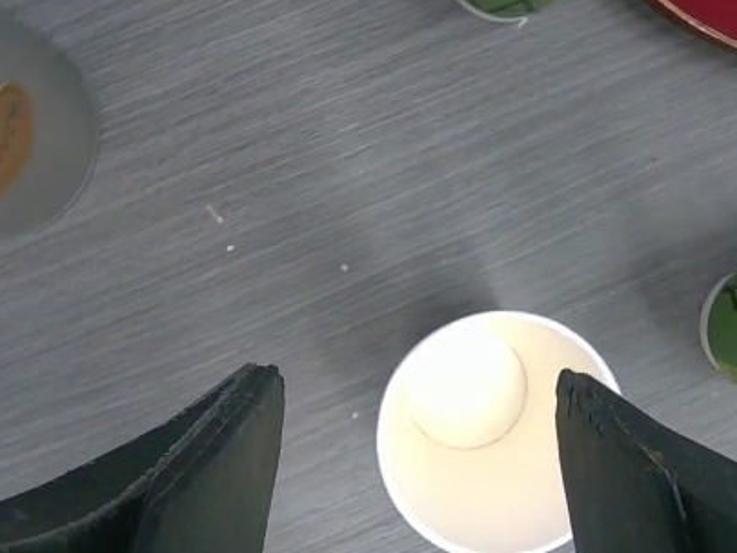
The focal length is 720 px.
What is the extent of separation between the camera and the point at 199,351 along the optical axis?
1.163 feet

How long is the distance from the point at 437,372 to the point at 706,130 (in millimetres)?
185

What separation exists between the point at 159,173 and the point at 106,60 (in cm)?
5.9

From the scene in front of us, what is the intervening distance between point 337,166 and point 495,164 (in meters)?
0.078

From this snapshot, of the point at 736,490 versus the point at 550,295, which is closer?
the point at 736,490

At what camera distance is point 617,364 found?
0.353m

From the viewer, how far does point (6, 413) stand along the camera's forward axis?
355 mm

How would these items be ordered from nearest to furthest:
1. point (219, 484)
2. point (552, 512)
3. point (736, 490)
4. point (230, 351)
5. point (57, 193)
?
point (736, 490)
point (219, 484)
point (552, 512)
point (57, 193)
point (230, 351)

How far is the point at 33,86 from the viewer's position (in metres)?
0.284

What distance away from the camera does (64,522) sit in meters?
0.071

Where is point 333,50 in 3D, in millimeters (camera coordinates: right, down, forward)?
(-16, -110, 353)

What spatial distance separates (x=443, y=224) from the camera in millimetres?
353

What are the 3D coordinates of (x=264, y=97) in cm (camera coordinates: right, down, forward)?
(-5.0, -8.7, 35.4)

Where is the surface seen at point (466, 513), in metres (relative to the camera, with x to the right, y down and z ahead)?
(0.037, 0.090, 0.265)

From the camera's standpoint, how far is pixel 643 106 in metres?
0.352

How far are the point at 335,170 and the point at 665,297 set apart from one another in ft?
0.585

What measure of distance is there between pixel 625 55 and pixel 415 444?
8.61 inches

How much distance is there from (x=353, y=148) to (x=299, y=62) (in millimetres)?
49

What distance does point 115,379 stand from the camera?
0.355 m

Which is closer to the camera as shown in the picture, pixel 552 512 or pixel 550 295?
pixel 552 512

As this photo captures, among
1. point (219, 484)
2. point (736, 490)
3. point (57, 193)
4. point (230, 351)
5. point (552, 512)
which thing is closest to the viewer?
point (736, 490)

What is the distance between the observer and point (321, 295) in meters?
0.354

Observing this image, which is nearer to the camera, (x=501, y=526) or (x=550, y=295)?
(x=501, y=526)
